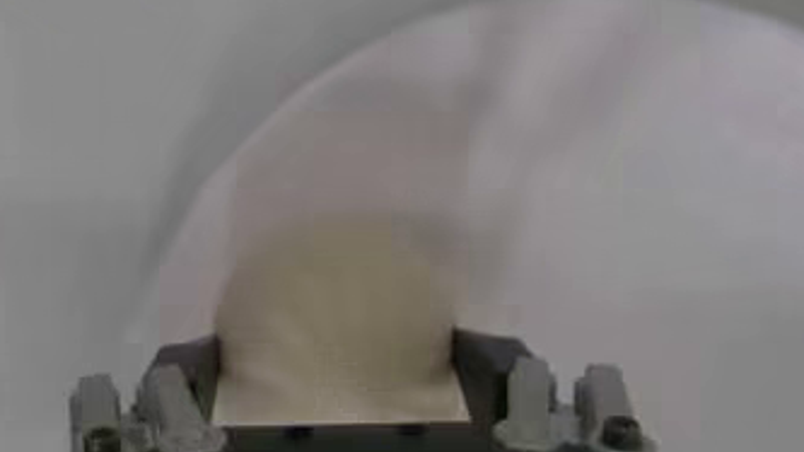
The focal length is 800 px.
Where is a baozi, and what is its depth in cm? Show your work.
Location: (339, 317)
Endpoints: (216, 320), (455, 320)
Apparent size = 455 - 216 = 239 px
Actual size ≈ 7.1 cm
Depth = focal length × actual size / apparent size = 800 × 7.1 / 239 = 23.8 cm
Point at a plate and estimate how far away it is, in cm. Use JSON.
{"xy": [797, 259], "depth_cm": 27.4}
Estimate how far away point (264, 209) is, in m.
0.261
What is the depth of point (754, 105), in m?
0.271
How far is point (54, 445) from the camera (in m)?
0.282
